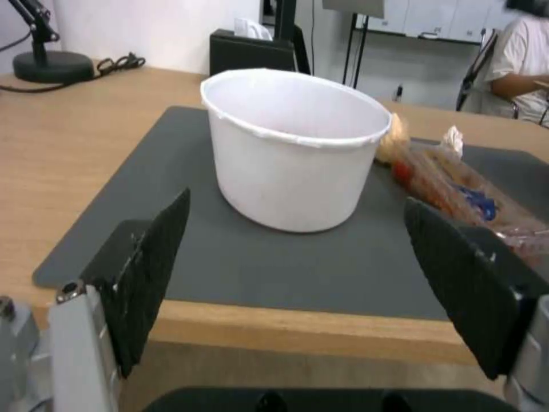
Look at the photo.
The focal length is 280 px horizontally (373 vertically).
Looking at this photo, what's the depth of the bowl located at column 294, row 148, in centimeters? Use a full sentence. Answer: The distance from the camera to the bowl located at column 294, row 148 is 26.9 centimeters.
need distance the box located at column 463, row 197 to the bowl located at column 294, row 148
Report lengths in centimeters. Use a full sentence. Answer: The estimated distance from the bowl located at column 294, row 148 to the box located at column 463, row 197 is 23.0 centimeters.
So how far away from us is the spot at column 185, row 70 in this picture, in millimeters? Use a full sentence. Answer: Seen from the camera, the spot at column 185, row 70 lies at a depth of 804 millimeters.
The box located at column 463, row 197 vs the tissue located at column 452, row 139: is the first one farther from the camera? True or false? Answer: false
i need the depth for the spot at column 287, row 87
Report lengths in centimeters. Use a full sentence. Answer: From where the picture was taken, the spot at column 287, row 87 is about 44.6 centimeters away.
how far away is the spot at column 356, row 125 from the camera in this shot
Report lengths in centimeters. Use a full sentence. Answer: The spot at column 356, row 125 sits 39.2 centimeters from the camera.
